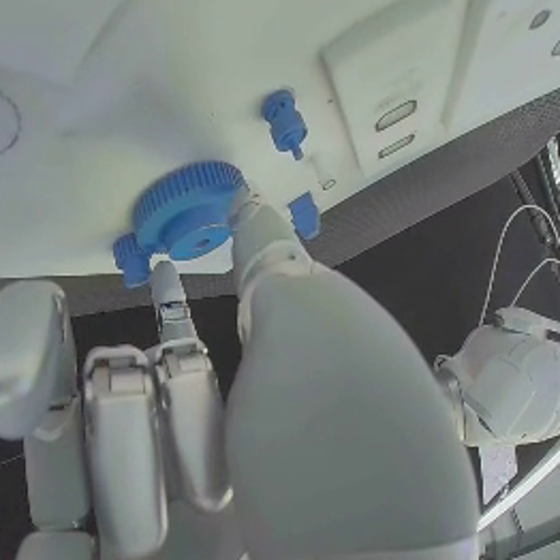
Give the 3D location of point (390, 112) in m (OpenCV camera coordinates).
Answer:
(0.056, -0.068, 0.133)

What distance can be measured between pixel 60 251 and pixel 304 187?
0.157 m

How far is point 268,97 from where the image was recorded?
0.105 metres

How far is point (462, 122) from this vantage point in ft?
0.603

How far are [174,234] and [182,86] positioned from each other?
0.061 metres

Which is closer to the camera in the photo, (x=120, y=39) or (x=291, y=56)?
(x=120, y=39)

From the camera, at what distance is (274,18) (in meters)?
0.074

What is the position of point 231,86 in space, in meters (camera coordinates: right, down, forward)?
(-0.016, -0.054, 0.092)

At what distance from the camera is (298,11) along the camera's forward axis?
7.4cm

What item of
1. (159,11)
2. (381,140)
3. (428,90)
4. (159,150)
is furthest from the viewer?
(381,140)

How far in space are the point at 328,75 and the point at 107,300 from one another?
0.217 metres

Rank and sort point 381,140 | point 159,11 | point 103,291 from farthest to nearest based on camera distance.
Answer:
point 103,291 → point 381,140 → point 159,11

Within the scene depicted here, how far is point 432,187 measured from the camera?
13.82 inches

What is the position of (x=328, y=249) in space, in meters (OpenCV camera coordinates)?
(0.076, -0.039, 0.451)

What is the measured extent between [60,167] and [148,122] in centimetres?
3.4

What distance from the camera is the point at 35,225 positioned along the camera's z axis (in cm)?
9.3

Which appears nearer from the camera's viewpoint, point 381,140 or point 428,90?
point 428,90

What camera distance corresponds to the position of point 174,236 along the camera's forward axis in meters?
0.130

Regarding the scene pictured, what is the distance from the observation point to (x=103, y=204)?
111 mm

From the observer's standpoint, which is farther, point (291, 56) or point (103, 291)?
point (103, 291)

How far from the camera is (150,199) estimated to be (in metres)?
0.119

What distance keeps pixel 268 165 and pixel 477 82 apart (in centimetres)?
12.8
